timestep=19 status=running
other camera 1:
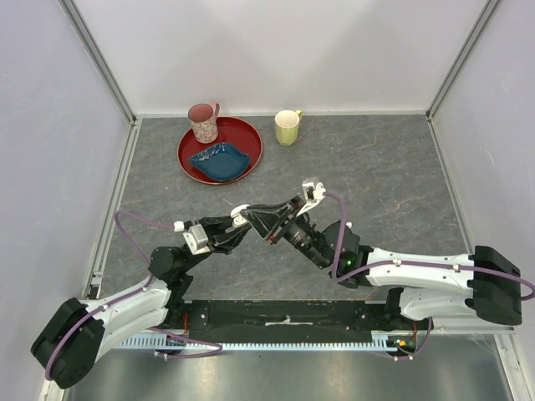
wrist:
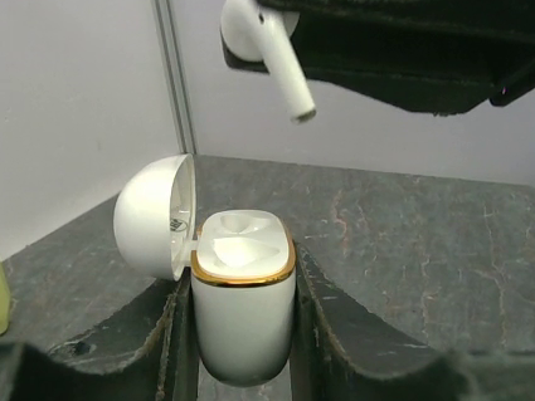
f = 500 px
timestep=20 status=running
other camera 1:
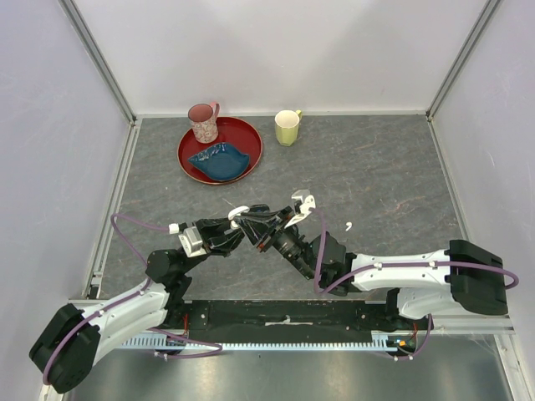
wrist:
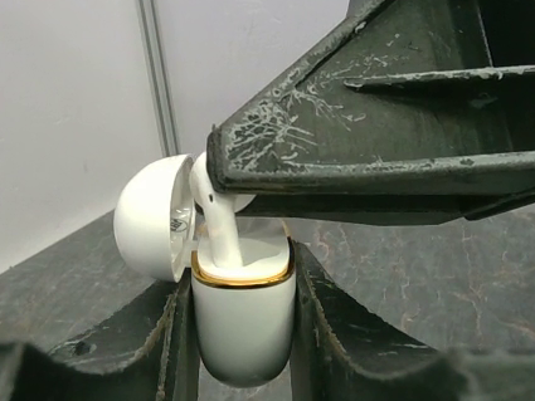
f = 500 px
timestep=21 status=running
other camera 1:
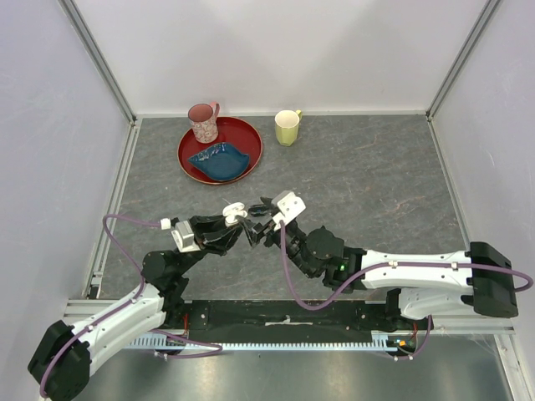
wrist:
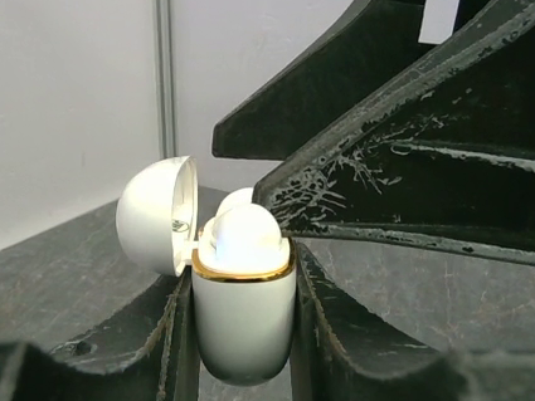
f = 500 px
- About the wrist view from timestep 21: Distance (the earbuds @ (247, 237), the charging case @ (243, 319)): 1.7cm.
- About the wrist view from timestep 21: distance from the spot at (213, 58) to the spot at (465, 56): 86.5cm.
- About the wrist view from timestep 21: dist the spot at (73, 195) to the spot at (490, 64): 83.9cm.
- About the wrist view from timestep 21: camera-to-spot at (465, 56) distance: 11.1cm.
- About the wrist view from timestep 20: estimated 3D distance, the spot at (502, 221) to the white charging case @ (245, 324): 68.1cm.
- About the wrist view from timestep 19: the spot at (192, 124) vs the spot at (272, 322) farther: The spot at (192, 124).
